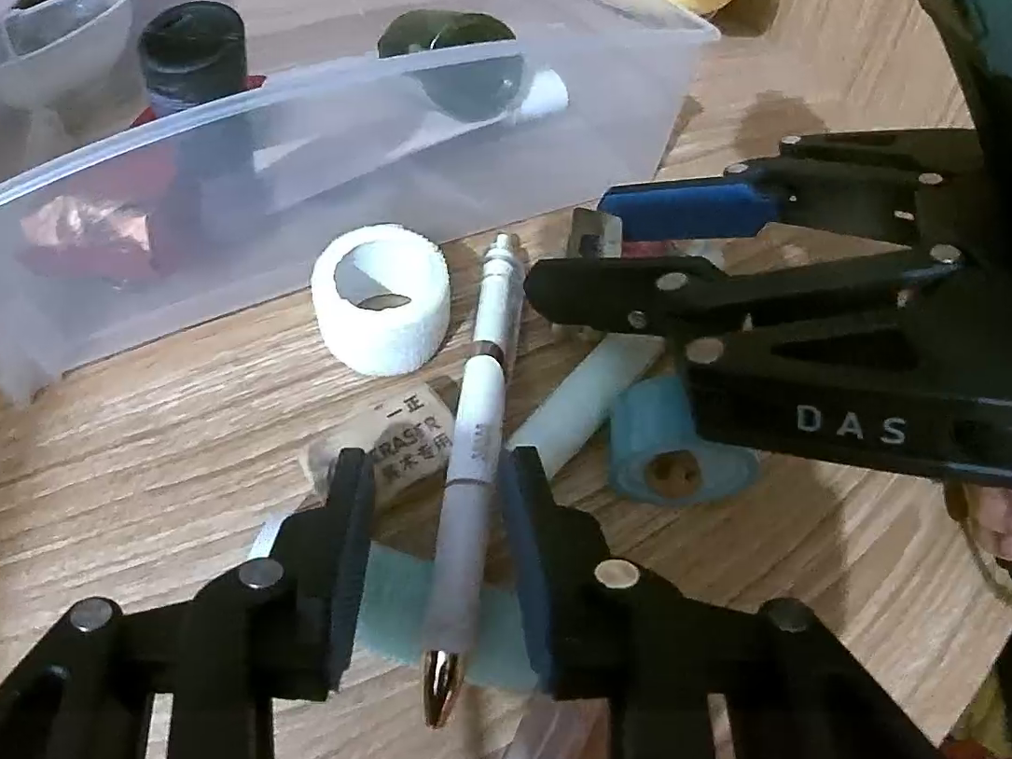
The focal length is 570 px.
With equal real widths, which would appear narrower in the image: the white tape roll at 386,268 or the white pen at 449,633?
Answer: the white tape roll
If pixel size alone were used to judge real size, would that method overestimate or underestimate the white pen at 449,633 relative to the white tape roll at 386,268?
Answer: overestimate
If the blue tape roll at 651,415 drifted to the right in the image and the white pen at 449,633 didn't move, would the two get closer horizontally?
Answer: no
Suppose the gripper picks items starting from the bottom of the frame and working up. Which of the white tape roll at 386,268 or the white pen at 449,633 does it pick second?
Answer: the white tape roll
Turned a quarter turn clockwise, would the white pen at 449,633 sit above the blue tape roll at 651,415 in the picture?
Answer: yes
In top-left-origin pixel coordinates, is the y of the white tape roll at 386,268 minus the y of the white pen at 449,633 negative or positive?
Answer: negative
